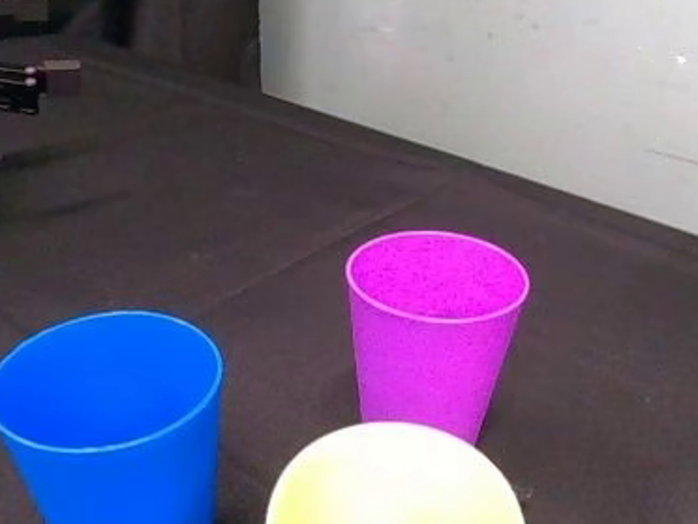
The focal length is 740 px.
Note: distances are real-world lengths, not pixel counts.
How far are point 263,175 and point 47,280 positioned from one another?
18.4 centimetres

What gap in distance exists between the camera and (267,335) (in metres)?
0.36

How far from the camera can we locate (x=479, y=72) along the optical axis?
841 mm

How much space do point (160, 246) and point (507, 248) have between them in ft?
0.68

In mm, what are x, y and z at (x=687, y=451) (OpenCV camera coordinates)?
(141, 79, 300)

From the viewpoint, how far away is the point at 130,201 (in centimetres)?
49.4

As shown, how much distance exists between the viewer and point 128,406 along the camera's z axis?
0.809ft

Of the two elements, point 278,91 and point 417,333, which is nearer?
point 417,333

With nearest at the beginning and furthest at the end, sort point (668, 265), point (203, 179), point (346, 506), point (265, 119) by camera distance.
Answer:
point (346, 506) → point (668, 265) → point (203, 179) → point (265, 119)

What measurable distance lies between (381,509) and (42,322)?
255 millimetres

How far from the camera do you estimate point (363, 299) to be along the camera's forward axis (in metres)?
0.25

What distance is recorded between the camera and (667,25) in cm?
68.8

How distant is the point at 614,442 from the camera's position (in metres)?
0.30

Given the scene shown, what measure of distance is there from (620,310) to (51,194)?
0.37 m

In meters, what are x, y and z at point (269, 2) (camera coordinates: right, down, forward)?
(-0.108, -0.349, 1.033)

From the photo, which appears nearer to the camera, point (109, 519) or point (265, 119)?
point (109, 519)

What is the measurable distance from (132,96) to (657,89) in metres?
0.49

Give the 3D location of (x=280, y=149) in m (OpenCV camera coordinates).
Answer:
(-0.053, -0.086, 0.582)

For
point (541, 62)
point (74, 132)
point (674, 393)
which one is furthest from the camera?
point (541, 62)

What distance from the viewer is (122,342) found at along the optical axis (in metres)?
0.23

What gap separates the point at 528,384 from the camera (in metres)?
0.34

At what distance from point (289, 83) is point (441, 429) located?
2.825 ft

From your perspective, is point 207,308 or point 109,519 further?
point 207,308
